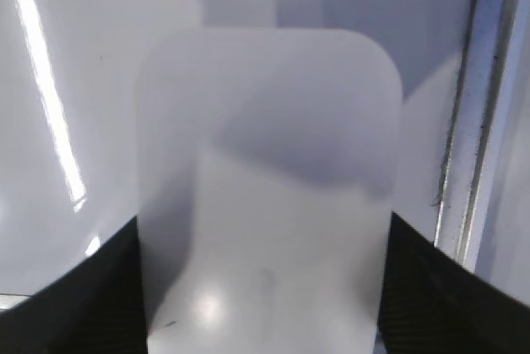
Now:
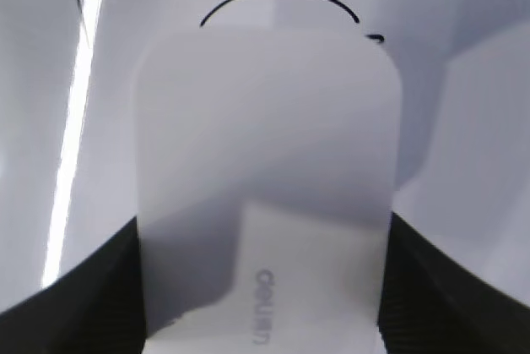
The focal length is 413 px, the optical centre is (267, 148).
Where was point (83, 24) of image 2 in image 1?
out of view
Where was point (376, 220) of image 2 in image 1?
moved
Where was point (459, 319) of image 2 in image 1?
on the gripper
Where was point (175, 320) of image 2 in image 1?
moved
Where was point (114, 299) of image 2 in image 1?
on the gripper
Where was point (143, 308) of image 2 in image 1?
on the gripper
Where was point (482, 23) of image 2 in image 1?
out of view
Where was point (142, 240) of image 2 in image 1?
on the gripper
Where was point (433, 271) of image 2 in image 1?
on the gripper
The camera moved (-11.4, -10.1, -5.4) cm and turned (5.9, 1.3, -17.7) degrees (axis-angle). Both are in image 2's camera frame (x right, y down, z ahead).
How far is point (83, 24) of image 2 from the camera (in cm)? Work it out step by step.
In image 1: out of view, so can't triangulate
Depth by eye ≈ 22.1 cm
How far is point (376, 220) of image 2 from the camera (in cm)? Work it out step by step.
In image 1: it moved, so can't triangulate
Depth by eye ≈ 10.0 cm
